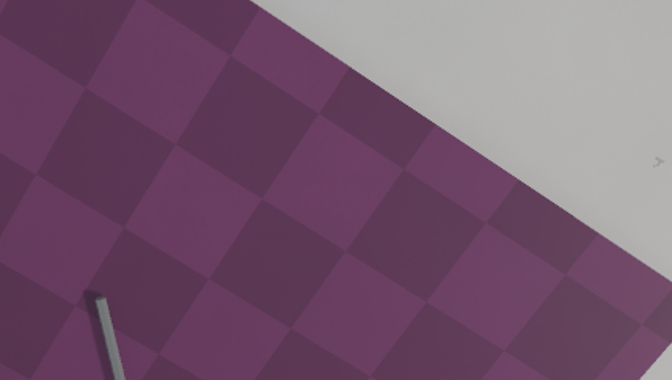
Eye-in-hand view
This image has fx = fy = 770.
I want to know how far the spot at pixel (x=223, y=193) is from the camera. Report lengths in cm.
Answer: 20.2
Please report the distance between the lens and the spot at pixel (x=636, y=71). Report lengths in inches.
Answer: 8.1
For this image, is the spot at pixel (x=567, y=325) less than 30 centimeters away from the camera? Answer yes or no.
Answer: Yes.
